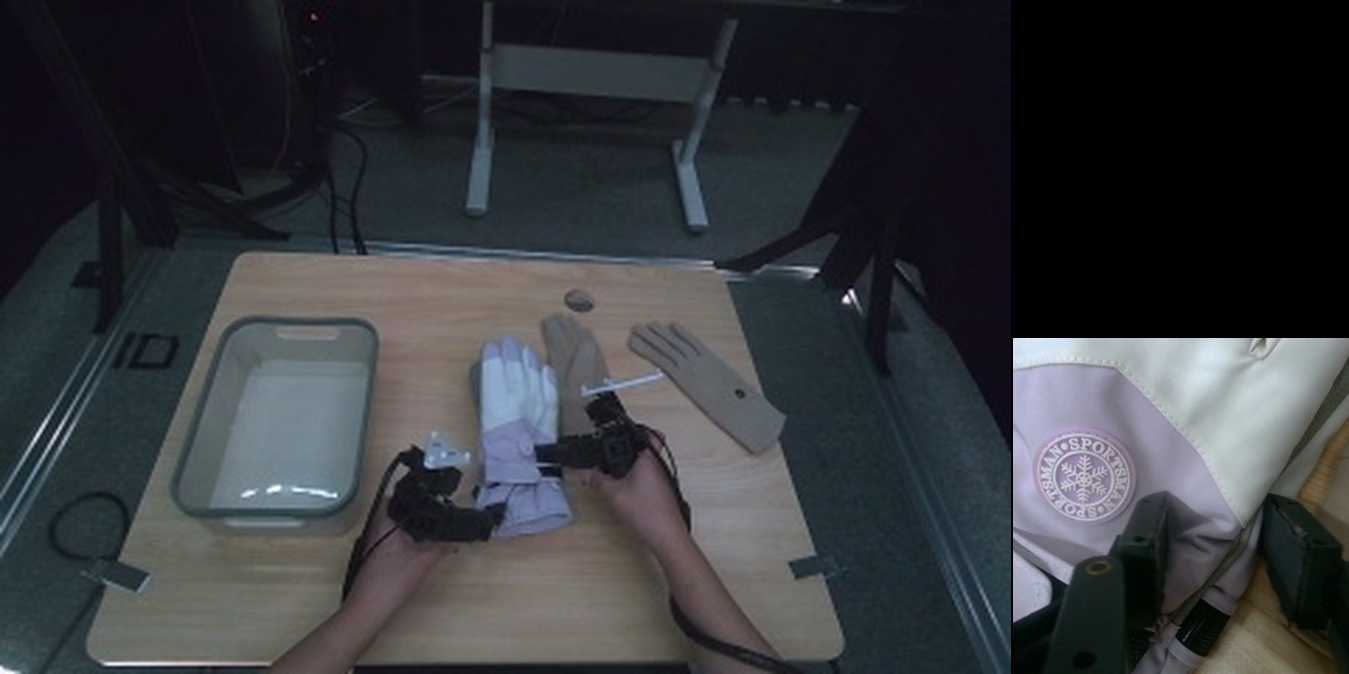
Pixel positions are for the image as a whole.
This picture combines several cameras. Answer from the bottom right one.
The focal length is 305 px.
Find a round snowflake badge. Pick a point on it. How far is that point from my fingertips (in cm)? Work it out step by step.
Where the fingertips would meet: at (1210, 523), depth ≈ 11.2 cm
Round snowflake badge: at (1085, 475), depth ≈ 9.7 cm
Forward = object depth − fingertip depth = 9.7 − 11.2 = -1.5 cm
Right of the fingertips ≈ -4.1 cm
Down from the fingertips ≈ -1.6 cm
Straight-line distance = √(forward² + right² + down²) = √((-1.5)² + (-4.1)² + (-1.6)²) = 4.6 cm
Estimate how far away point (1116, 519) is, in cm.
10.1
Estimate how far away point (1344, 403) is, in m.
0.106
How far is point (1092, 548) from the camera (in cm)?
10.6
